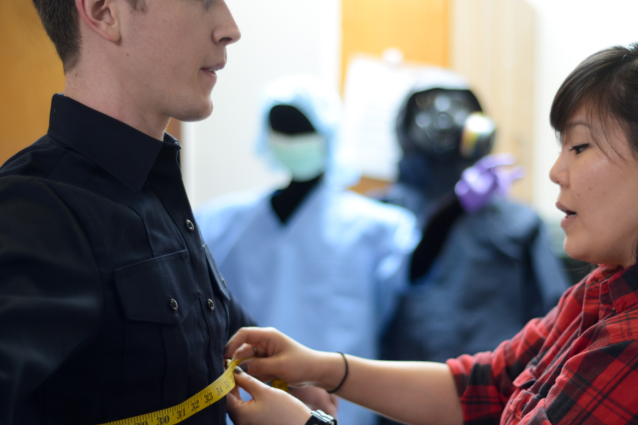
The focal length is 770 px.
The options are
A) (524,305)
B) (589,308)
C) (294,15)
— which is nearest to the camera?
(589,308)

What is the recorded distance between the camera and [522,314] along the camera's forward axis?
2555 mm

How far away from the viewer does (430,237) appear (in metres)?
2.60

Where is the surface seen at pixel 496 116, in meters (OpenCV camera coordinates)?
(0.94, -0.51, 4.02)

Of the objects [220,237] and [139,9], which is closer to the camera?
[139,9]

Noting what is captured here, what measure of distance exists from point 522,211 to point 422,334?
1.85ft

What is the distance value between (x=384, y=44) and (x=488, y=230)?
95 cm

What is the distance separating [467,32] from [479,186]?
1077mm

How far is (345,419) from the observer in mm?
2525

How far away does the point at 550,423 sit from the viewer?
0.98 m

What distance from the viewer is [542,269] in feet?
8.34

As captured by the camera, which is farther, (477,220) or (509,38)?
(509,38)

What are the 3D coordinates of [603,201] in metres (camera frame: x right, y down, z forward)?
(0.42, -0.02, 1.09)

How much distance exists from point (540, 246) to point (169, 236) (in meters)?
1.81

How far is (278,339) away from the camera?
131cm

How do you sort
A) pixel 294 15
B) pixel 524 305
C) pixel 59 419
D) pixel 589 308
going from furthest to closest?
pixel 294 15 → pixel 524 305 → pixel 589 308 → pixel 59 419

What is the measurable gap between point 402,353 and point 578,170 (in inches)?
62.4

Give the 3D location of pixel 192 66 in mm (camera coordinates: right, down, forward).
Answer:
(-167, -193, 1039)

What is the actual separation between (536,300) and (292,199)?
2.99 feet

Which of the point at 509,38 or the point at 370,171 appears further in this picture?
the point at 509,38

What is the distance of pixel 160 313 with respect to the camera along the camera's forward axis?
0.93 meters

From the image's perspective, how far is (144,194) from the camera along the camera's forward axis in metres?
1.03

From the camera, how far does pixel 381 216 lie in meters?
2.64
